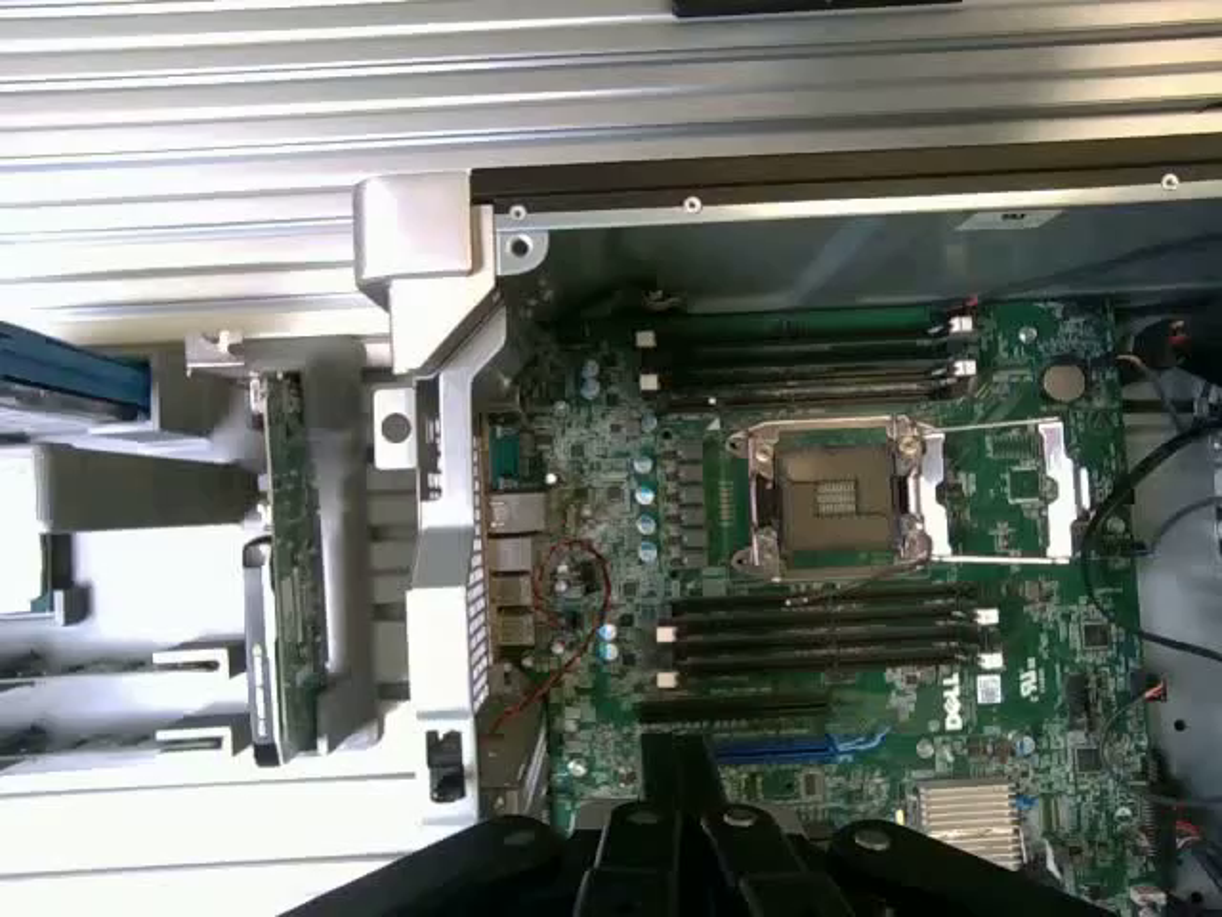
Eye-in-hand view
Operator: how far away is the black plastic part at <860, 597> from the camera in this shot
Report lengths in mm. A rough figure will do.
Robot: That's 357 mm.
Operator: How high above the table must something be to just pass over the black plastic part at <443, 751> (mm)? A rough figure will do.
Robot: It reaches 167 mm.
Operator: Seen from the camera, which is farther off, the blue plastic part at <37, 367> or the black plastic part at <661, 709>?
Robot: My answer is the black plastic part.
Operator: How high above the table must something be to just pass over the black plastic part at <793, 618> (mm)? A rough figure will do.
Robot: It reaches 20 mm.
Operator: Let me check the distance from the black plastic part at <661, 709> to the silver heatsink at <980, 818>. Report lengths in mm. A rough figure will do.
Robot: Somewhere around 156 mm.
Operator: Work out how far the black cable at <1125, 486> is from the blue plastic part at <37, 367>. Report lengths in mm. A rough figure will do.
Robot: Best guess: 462 mm.
